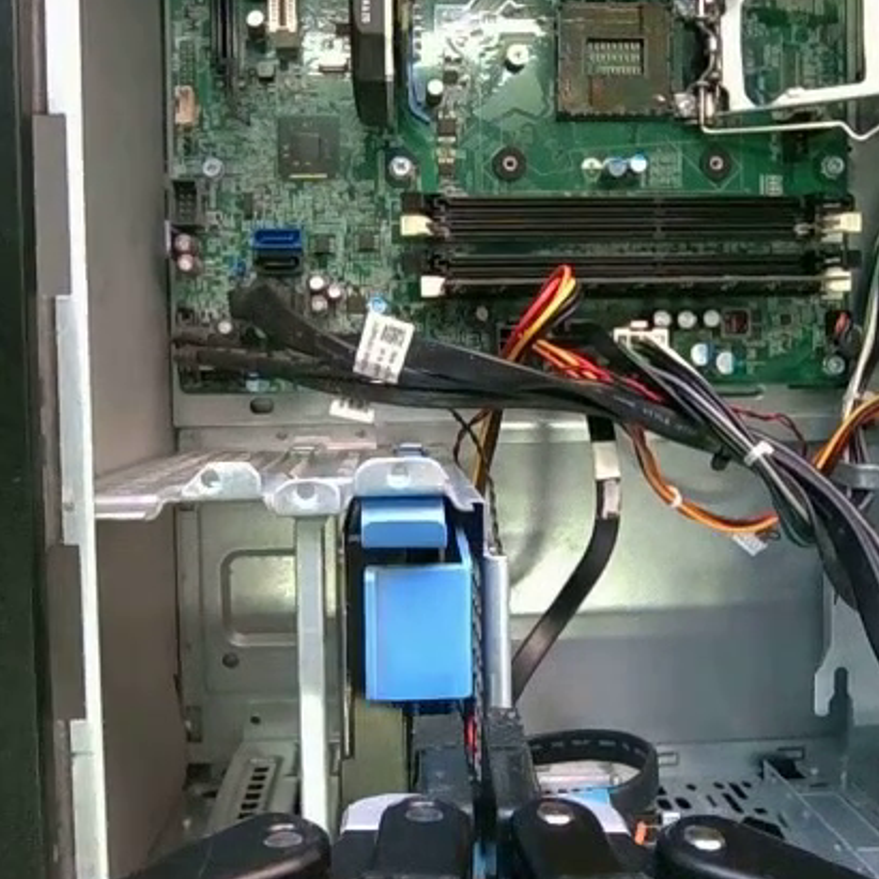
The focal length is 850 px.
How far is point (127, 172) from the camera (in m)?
0.255
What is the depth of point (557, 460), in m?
0.322
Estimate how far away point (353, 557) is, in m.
0.168
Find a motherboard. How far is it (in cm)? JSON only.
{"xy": [437, 99], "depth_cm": 29.5}
